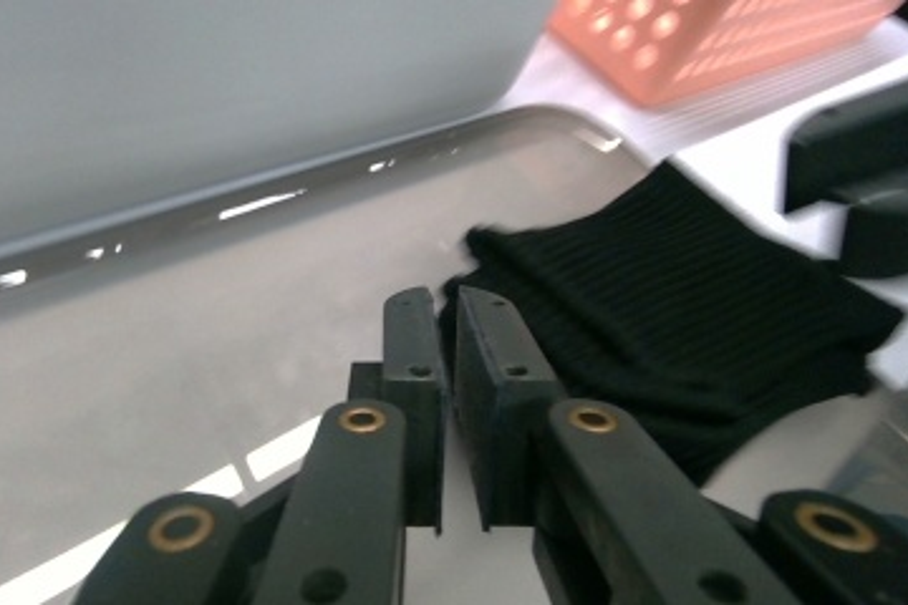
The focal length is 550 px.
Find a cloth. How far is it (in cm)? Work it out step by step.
Position in the image: (669, 331)
Edges: (498, 230), (829, 397)
Apparent span = sqrt((829 - 498)^2 + (397 - 230)^2) = 371 px
Real span ≈ 12.3 cm
Distance = focal length * real span / apparent span = 550 * 12.3 / 371 = 18.2 cm
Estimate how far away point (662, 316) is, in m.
0.186
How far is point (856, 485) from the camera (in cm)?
16.8
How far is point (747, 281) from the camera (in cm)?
20.1
